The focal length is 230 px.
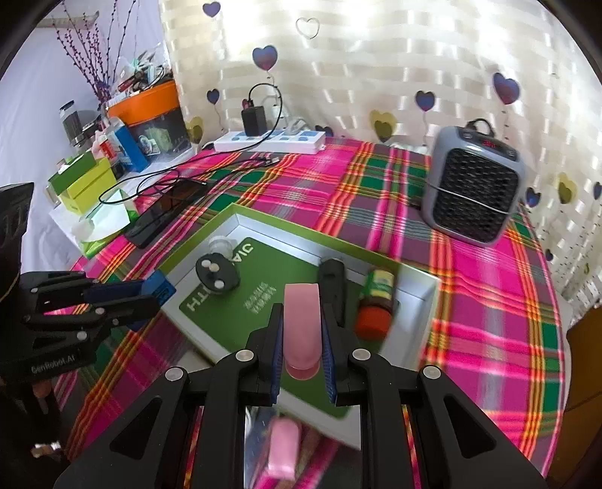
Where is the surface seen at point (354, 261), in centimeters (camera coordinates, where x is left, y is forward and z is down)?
(-5.2, 21.3, 0.9)

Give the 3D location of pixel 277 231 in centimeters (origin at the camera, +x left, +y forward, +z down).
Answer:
(2.4, 25.2, -2.3)

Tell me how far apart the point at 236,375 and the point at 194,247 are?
0.20m

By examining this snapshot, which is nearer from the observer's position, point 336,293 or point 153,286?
point 153,286

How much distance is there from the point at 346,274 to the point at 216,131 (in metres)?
0.56

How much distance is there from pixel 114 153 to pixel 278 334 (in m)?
0.75

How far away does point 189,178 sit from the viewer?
37.9cm

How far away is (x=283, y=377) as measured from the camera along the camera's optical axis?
0.533ft

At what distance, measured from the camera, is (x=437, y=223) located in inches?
9.43

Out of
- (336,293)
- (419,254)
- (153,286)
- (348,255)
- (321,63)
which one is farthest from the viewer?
(321,63)

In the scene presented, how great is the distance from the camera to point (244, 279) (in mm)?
231

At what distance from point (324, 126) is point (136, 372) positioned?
1.831 ft

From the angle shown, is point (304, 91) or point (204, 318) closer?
point (204, 318)

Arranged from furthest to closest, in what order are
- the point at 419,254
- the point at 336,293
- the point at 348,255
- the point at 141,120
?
the point at 141,120, the point at 419,254, the point at 348,255, the point at 336,293

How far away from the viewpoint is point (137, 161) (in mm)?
491

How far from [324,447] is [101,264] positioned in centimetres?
38.9

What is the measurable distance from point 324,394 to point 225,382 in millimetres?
118

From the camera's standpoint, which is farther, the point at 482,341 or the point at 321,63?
the point at 321,63

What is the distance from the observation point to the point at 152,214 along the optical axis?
32.3 cm

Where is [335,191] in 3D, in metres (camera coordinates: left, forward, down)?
(-0.052, 0.326, -0.089)

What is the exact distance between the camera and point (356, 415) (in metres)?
0.14

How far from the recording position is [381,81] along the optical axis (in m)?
0.34

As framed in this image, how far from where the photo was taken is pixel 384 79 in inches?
13.20
